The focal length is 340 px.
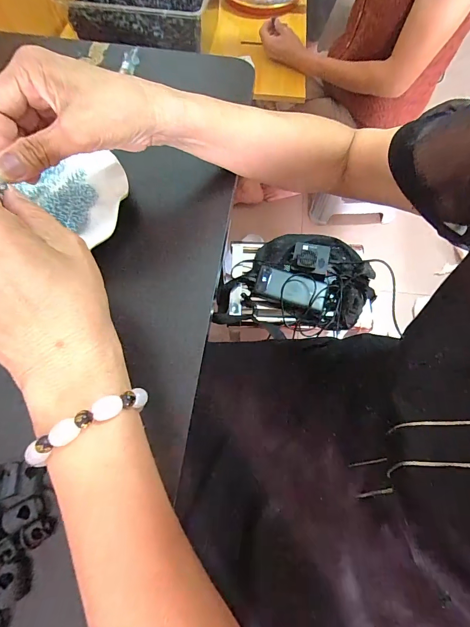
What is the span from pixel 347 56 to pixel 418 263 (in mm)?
680

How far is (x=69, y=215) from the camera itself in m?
0.301

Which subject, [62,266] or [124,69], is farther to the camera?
[124,69]

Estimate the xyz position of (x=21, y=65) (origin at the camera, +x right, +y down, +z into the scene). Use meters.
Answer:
(-0.130, -0.153, 0.203)

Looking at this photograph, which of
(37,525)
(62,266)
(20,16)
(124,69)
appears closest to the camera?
(62,266)

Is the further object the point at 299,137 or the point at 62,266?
the point at 299,137

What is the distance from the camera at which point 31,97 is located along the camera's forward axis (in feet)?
0.714

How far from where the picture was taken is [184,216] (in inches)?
14.26

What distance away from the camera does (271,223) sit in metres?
1.096

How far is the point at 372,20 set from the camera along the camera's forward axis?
2.006ft

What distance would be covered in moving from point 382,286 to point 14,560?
1038 millimetres

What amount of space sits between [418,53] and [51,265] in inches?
28.72

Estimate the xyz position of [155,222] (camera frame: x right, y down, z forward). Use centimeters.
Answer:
(-8.2, -9.8, 35.9)

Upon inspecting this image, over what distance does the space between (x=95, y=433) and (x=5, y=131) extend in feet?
0.655

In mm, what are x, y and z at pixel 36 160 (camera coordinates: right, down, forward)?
(-128, -100, 221)

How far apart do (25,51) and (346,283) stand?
0.628 m

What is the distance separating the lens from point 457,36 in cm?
56.9

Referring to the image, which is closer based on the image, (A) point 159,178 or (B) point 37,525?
(B) point 37,525

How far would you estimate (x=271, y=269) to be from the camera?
0.723 metres

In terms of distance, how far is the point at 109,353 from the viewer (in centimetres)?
19.1

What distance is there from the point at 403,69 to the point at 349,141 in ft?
1.450

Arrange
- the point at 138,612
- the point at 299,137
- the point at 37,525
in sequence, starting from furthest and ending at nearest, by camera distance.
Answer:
1. the point at 299,137
2. the point at 37,525
3. the point at 138,612

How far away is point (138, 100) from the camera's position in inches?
8.87
